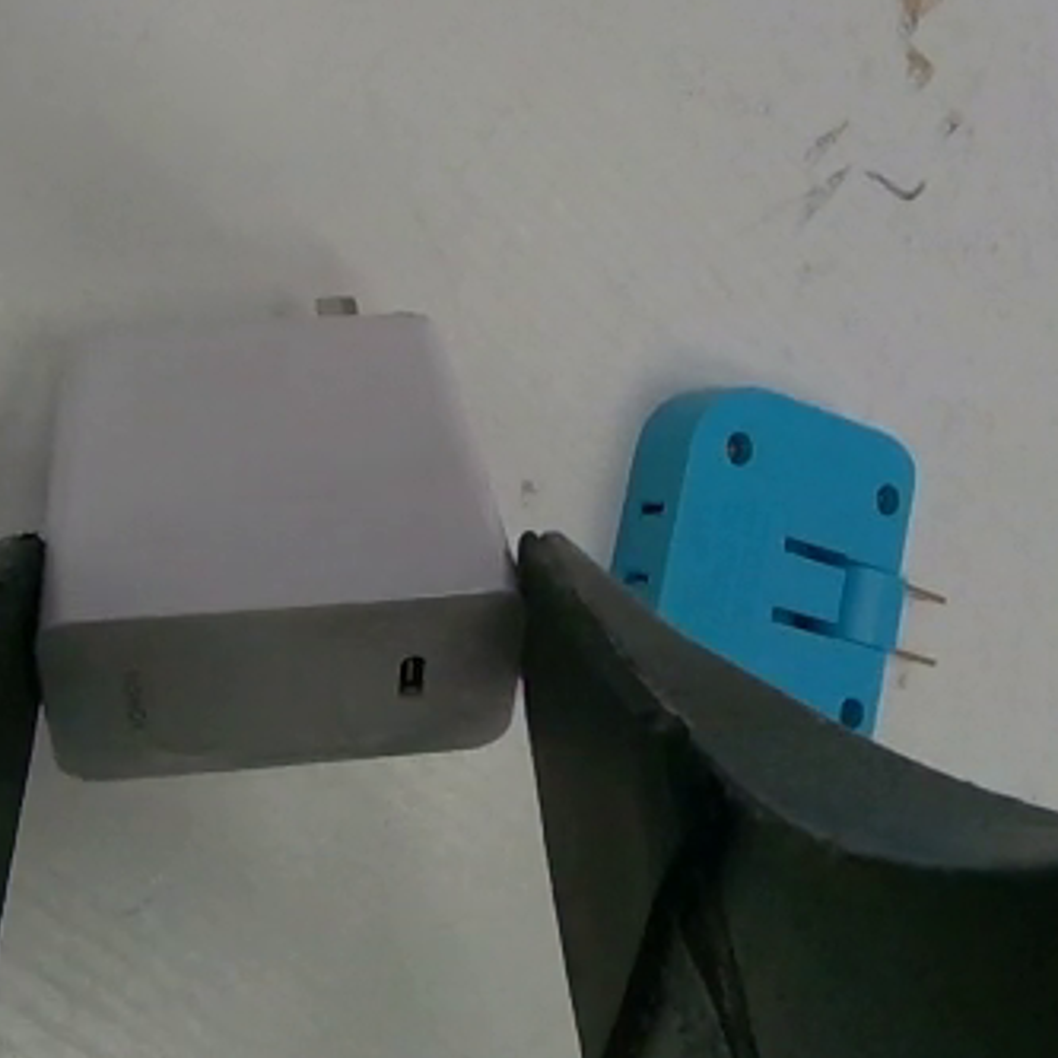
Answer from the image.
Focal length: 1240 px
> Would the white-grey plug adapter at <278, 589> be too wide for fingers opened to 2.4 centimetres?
Yes.
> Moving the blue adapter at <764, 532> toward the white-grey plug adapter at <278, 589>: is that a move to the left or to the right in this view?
Left.
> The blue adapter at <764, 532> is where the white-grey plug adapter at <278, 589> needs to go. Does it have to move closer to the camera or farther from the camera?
Farther.
